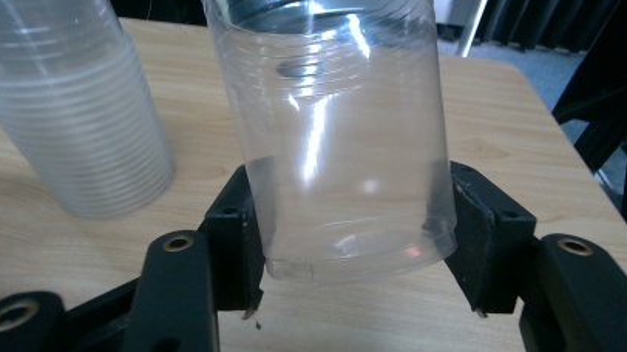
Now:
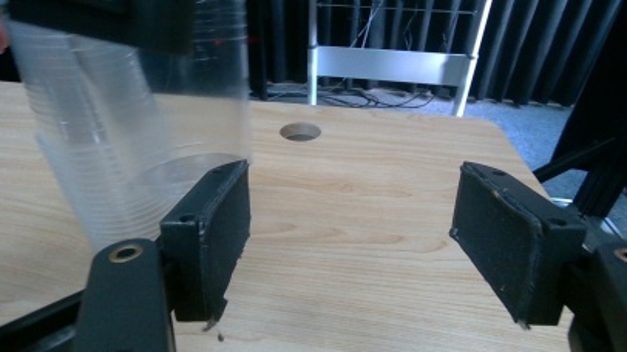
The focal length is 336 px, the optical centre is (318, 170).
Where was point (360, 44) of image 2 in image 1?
out of view
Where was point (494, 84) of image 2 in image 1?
[503, 25]
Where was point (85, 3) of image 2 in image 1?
moved
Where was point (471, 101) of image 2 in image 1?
[476, 43]
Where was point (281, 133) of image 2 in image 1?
[278, 70]
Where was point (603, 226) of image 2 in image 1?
[595, 177]
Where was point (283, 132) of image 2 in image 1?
[280, 68]
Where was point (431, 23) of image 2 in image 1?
out of view
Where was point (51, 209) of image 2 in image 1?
[11, 153]
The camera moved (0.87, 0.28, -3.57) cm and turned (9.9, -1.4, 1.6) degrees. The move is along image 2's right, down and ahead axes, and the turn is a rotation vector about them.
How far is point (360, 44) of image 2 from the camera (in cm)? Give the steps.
In image 1: out of view, so can't triangulate
Depth ≈ 198.7 cm
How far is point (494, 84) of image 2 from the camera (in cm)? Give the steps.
In image 1: (503, 25)
Lens distortion: small
Corrected for the turn = (503, 25) rotated by (-9.9, 1.4, -1.6) degrees = (500, 83)
Shift in x = 500 − 494 = 6 px, too small to triangulate
Depth ≈ 200.8 cm
